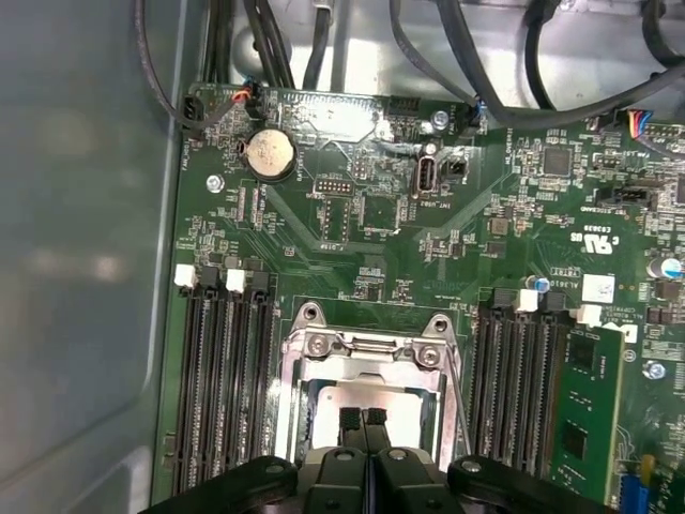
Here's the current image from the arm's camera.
Operator: For my lab report, what is the width of the coin battery? Round it. Reply in plain English.
Robot: It measures about 2 cm.
Operator: How far away from the viewer does the coin battery sit? Round it. Reply in plain English.
Robot: Depth: 18 cm.
Operator: Report the point-to-point distance between the cover @ (364,347) and the cpu @ (322,411). Round it. Reply in plain English.
Robot: It comes to 3 cm.
Operator: Estimate, in the real 3D scene, the distance from the coin battery @ (270,153) to the green memory module @ (583,411). Round it. Reply in plain English.
Robot: That's roughly 16 cm.
